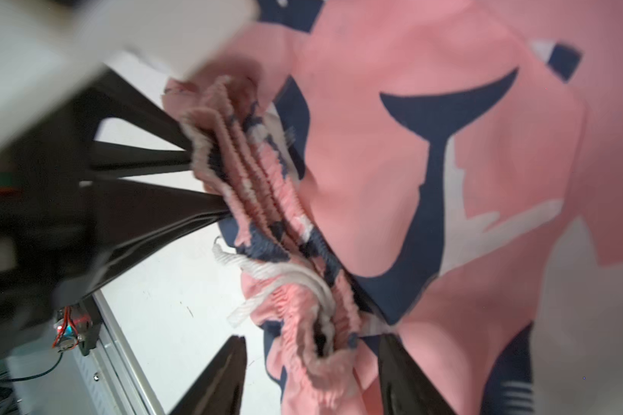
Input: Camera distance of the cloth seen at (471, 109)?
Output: 100 millimetres
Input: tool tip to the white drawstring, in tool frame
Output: 7 millimetres left, then 5 millimetres up, then 35 millimetres forward
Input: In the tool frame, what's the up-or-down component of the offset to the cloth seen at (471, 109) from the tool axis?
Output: 74 millimetres up
